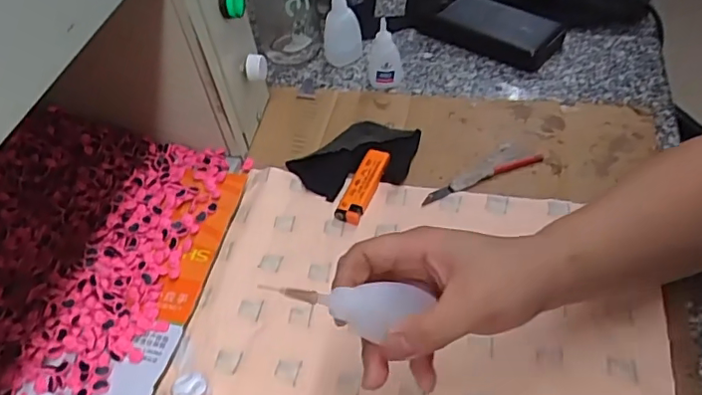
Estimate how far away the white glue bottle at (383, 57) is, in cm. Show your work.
Opposite edges: (381, 18), (389, 88)
Real size: about 7.6 cm
Apparent size = sqrt((389 - 381)^2 + (88 - 18)^2) = 70 px
Focal length: about 550 px
Distance from the camera = focal length * real size / apparent size = 550 * 7.6 / 70 = 59.7 cm
